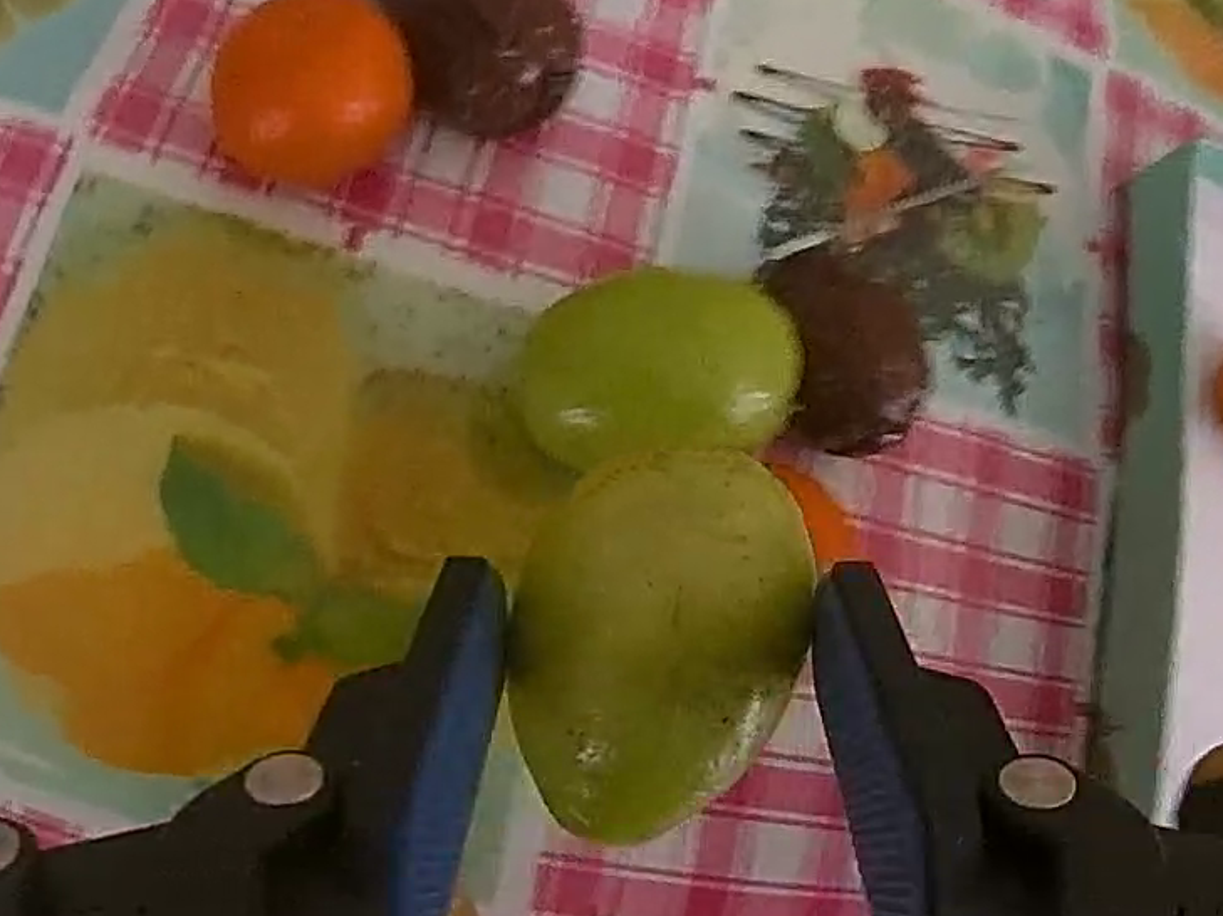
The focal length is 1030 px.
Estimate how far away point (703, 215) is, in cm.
22.6
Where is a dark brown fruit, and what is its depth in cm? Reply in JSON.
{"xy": [856, 348], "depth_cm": 19.3}
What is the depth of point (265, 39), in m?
0.174
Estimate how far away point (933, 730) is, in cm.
8.1
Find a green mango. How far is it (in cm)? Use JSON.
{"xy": [660, 634], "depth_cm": 10.9}
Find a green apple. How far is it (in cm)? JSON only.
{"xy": [656, 371], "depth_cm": 17.4}
